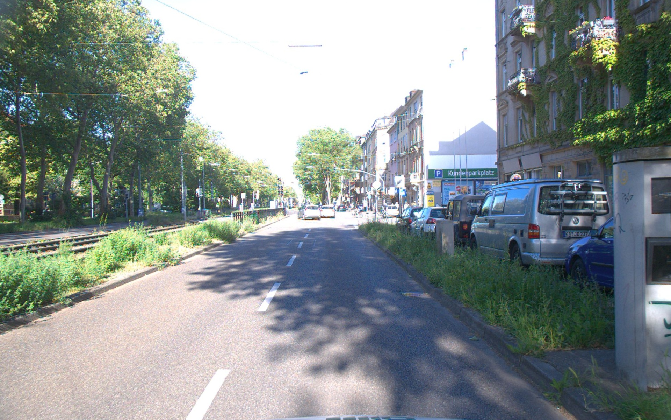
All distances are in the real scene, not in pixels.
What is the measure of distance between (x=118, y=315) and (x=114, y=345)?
1.89 m

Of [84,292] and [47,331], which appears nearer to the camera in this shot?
[47,331]

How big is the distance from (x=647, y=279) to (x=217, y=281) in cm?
864

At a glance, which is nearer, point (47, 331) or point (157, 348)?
point (157, 348)

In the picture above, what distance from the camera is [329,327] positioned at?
723 cm

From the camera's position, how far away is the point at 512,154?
36.3m

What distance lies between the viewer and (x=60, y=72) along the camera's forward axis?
2864 cm

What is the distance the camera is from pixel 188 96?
57297mm

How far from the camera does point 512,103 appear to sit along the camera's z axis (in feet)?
118

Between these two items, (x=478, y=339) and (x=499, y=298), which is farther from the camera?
(x=499, y=298)

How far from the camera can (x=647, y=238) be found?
4.28m

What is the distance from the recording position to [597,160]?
25228mm

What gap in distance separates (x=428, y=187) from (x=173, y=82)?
31.1 m

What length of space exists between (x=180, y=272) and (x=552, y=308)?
342 inches

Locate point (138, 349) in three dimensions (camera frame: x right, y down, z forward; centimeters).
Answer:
(-216, 145, 601)

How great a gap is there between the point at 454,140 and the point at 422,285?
1812 inches

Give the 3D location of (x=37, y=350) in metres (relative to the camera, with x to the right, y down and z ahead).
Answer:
(-3.19, 1.43, 5.92)

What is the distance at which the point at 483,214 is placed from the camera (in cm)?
1504

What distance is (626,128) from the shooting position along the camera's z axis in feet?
73.4

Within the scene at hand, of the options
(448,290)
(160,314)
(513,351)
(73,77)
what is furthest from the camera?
(73,77)

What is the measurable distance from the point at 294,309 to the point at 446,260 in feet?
13.5

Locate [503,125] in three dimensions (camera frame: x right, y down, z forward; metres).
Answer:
(10.98, -5.20, 38.03)

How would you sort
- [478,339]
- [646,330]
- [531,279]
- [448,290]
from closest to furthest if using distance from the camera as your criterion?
1. [646,330]
2. [478,339]
3. [531,279]
4. [448,290]
